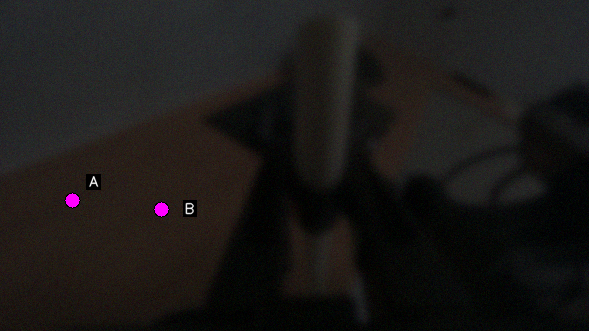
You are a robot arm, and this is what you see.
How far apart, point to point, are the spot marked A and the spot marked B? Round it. 13 centimetres
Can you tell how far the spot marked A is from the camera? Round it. 46 centimetres
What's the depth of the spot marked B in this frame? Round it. 51 centimetres
